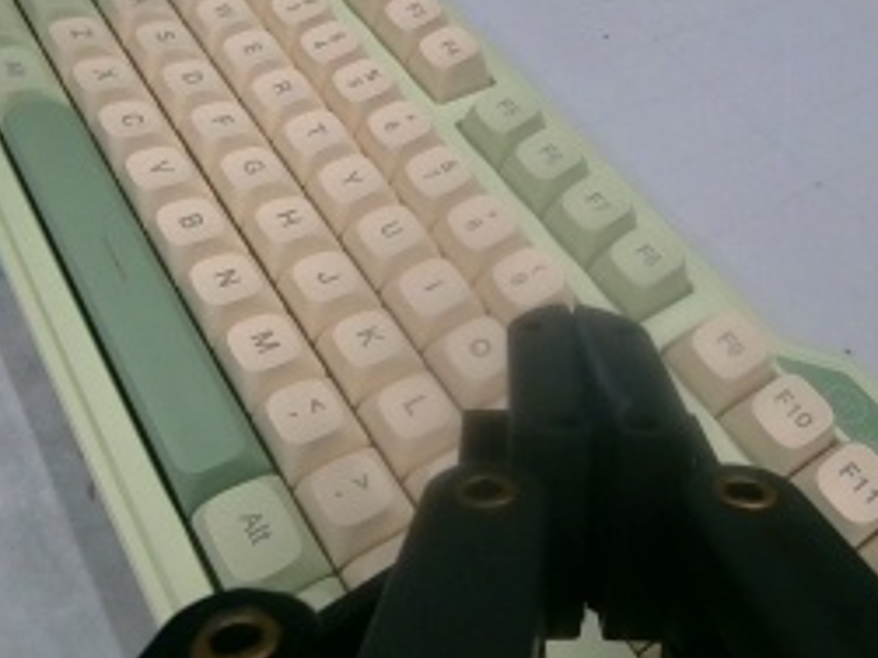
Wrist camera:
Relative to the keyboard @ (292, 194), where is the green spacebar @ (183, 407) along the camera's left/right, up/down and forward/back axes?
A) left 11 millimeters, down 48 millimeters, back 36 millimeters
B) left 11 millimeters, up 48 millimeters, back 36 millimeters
A)
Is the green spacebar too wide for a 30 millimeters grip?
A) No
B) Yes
A)
